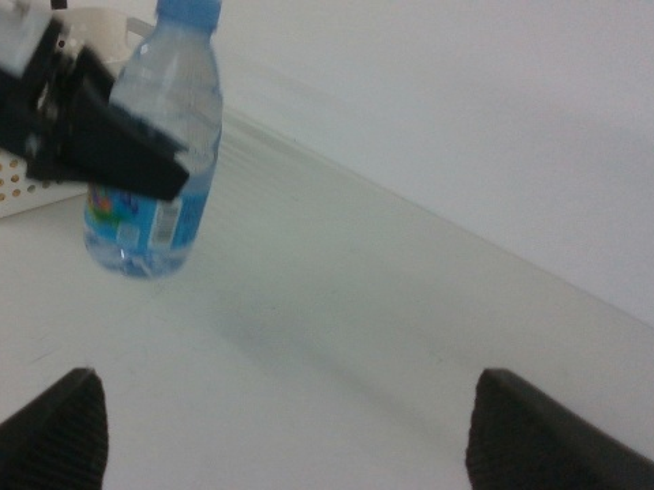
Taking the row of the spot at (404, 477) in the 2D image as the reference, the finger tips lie above it.
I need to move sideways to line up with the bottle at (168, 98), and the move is 0.053 m to the left.
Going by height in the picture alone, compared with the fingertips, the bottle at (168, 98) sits higher.
